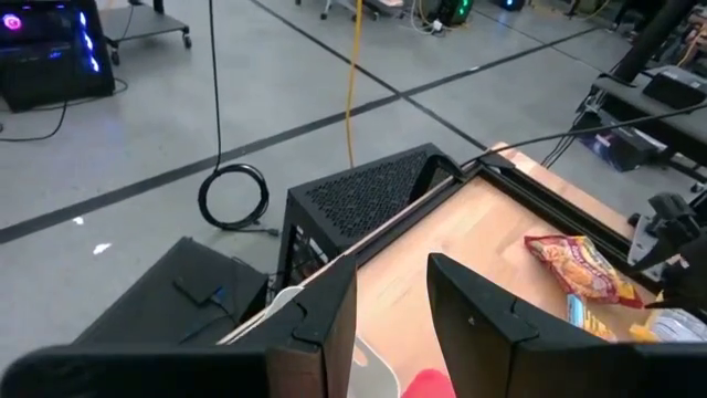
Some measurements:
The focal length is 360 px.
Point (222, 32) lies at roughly 2.89 meters from the camera.
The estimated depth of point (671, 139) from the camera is 0.79 meters.
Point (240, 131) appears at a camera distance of 2.03 meters.
